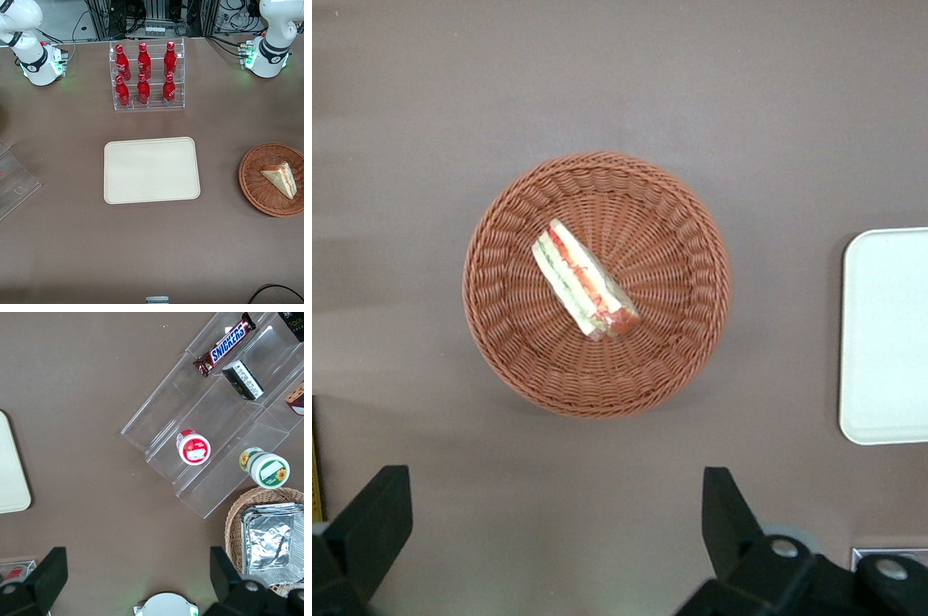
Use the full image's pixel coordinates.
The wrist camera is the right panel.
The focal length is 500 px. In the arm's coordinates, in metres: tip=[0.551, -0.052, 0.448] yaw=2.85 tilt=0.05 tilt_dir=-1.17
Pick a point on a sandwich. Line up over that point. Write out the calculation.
Sandwich: pixel (584, 281)
Spot straight below the gripper: (593, 326)
Error right in the picture ~ -0.009 m
Error up in the picture ~ 0.041 m
Picture right, in the arm's axes = (cos(yaw), sin(yaw)) = (cos(2.85), sin(2.85)) = (-0.958, 0.287)
Picture up, in the arm's axes = (-sin(yaw), cos(yaw)) = (-0.287, -0.958)
Move = error right * picture right + error up * picture up = -0.009 * (-0.958, 0.287) + 0.041 * (-0.287, -0.958) = (-0.003, -0.042) m
Goal = tip + move = (0.551, -0.052) + (-0.003, -0.042) = (0.548, -0.094) m
Length of the move = sqrt((-0.003)**2 + (-0.042)**2) = 0.042 m
Lined up before the move (within 0.02 m)? 0.042 >= 0.02, so no
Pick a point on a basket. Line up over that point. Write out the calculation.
Basket: pixel (670, 347)
Spot straight below the gripper: (593, 326)
Error right in the picture ~ 0.088 m
Error up in the picture ~ -0.042 m
Picture right, in the arm's axes = (cos(yaw), sin(yaw)) = (cos(2.85), sin(2.85)) = (-0.958, 0.287)
Picture up, in the arm's axes = (-sin(yaw), cos(yaw)) = (-0.287, -0.958)
Move = error right * picture right + error up * picture up = 0.088 * (-0.958, 0.287) + (-0.042) * (-0.287, -0.958) = (-0.072, 0.065) m
Goal = tip + move = (0.551, -0.052) + (-0.072, 0.065) = (0.479, 0.013) m
Length of the move = sqrt((-0.072)**2 + 0.065**2) = 0.097 m
Lined up before the move (within 0.02 m)? 0.097 >= 0.02, so no
